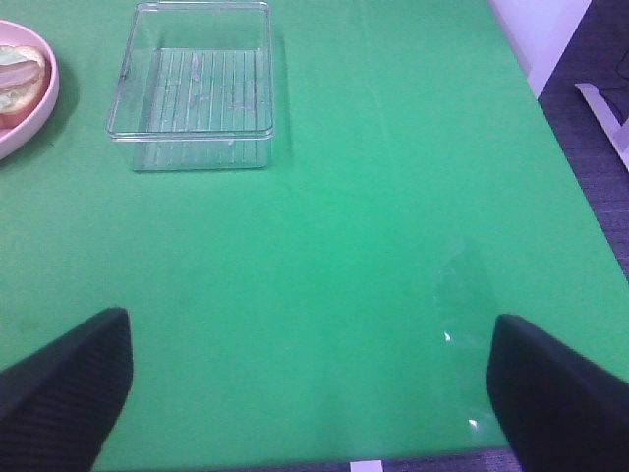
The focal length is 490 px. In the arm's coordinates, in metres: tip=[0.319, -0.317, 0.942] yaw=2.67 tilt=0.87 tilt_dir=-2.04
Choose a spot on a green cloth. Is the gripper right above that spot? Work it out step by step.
Green cloth: at (313, 297)
Where the gripper would land: (306, 436)
Error right in the image ~ 0.005 m
Error up in the image ~ 0.094 m
Image right, in the arm's axes = (cos(yaw), sin(yaw)) = (cos(2.67), sin(2.67)) = (-0.891, 0.454)
Image up, in the arm's axes = (-sin(yaw), cos(yaw)) = (-0.454, -0.891)
Move = error right * image right + error up * image up = 0.005 * (-0.891, 0.454) + 0.094 * (-0.454, -0.891) = (-0.047, -0.081) m
New position = tip + move = (0.319, -0.317) + (-0.047, -0.081) = (0.272, -0.398) m
Distance to move = sqrt((-0.047)**2 + (-0.081)**2) = 0.094 m
Lined up (within 0.02 m)? 0.094 >= 0.02, so no
